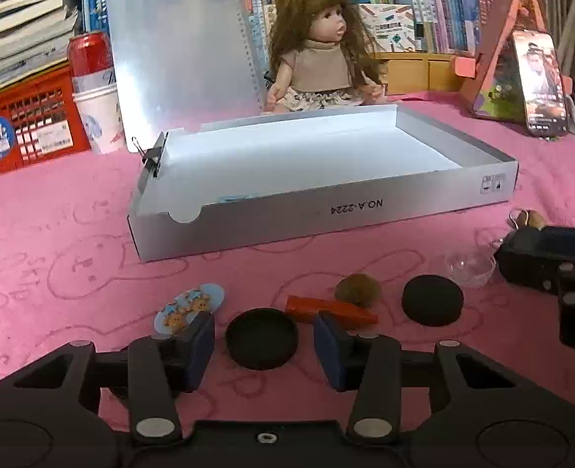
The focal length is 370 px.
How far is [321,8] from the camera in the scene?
0.47m

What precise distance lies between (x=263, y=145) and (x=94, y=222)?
21.3 centimetres

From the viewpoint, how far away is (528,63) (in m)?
0.43

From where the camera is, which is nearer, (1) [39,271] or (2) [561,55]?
(1) [39,271]

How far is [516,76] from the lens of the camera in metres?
0.46

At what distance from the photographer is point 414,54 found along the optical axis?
640 millimetres

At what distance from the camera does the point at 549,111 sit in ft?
1.43

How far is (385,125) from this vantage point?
0.46 metres

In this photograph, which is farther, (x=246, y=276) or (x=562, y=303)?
(x=246, y=276)

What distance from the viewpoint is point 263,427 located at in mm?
62

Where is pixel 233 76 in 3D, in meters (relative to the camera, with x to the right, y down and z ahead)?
(-0.081, -0.243, 0.535)

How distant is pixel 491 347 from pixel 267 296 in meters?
0.12

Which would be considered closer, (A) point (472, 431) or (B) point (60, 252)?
(A) point (472, 431)

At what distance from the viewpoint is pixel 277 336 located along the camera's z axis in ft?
0.56

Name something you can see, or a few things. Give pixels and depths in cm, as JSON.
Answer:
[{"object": "pink cloth", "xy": [21, 265], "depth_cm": 24.2}, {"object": "round black plastic lid", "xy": [262, 337], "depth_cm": 17.1}]

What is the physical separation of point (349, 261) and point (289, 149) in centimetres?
21.3

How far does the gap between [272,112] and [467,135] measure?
0.30m

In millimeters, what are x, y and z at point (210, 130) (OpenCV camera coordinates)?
(-91, -124, 427)
